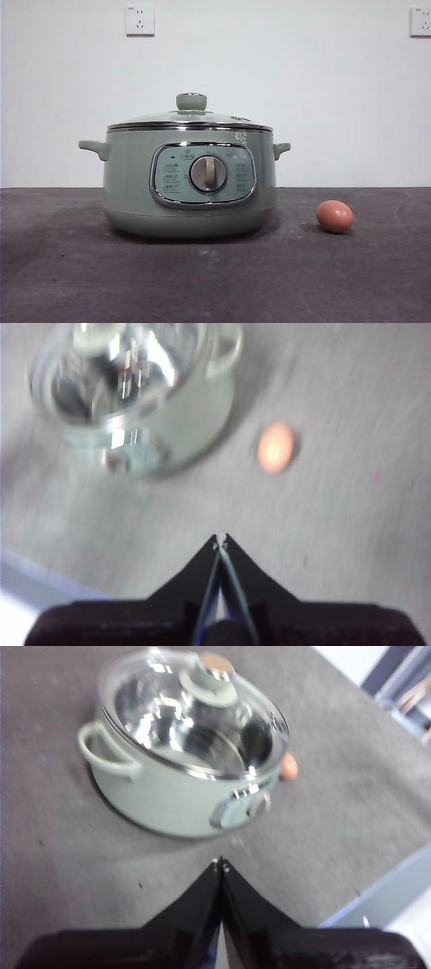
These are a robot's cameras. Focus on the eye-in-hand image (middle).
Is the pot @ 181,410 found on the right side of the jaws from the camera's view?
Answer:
no
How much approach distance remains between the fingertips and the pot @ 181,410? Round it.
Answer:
9 inches ahead.
